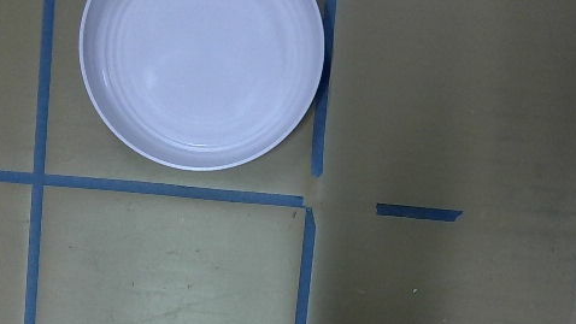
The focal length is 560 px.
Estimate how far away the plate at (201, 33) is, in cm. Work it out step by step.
Physical size ≈ 20.0 cm
Edge pixels: (80, 45), (323, 45)
Apparent size = 323 − 80 = 243 px
Depth = focal length × physical size / apparent size = 560 × 20.0 / 243 = 46.1 cm
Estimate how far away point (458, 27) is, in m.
0.48
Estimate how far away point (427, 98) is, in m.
0.48
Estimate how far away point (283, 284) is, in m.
0.49
